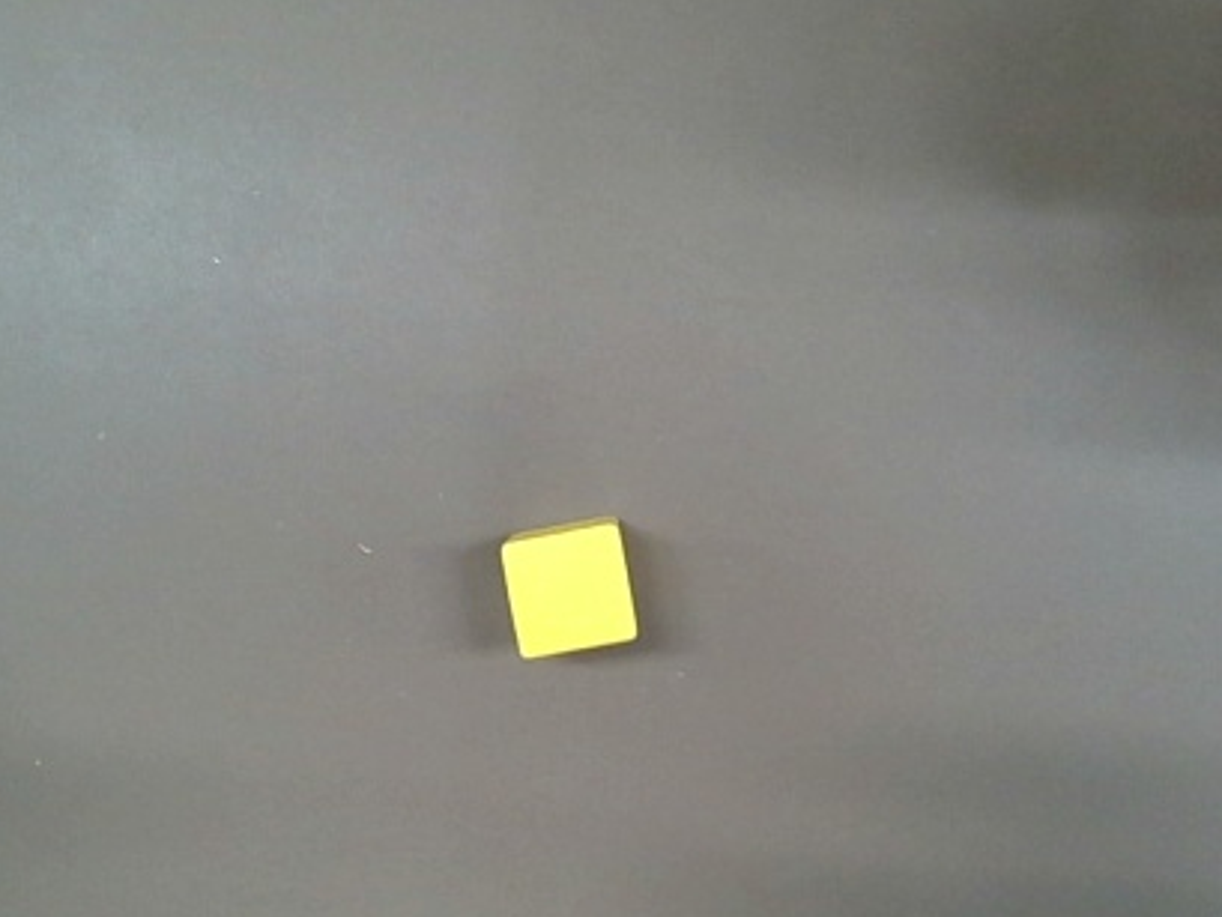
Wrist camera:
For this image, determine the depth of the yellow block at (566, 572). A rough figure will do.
Around 19 in.
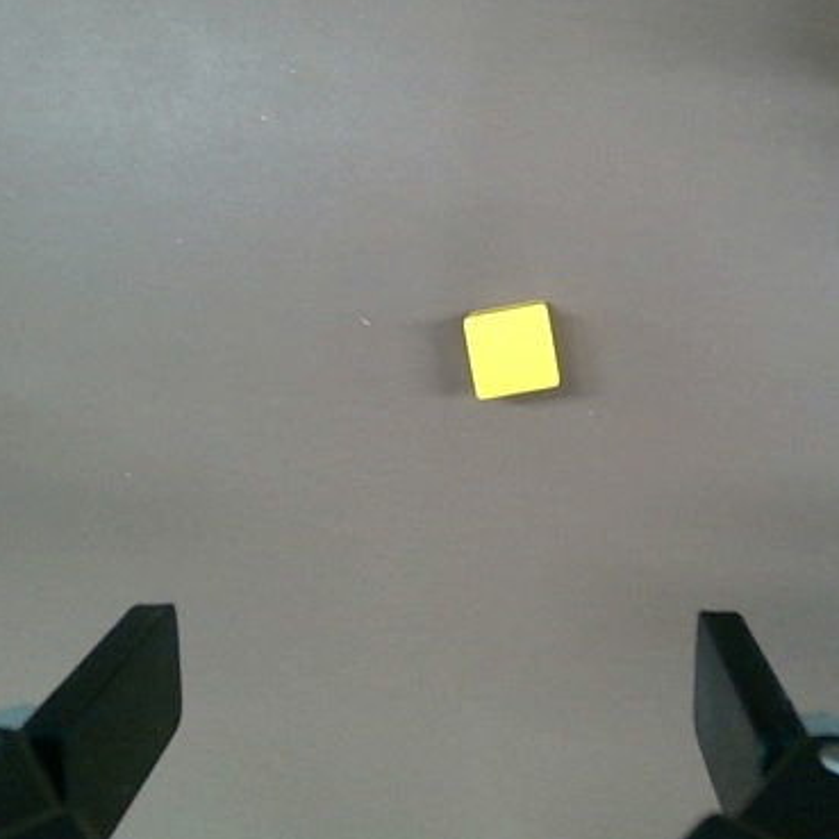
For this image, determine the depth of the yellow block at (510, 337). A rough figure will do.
Around 20 in.
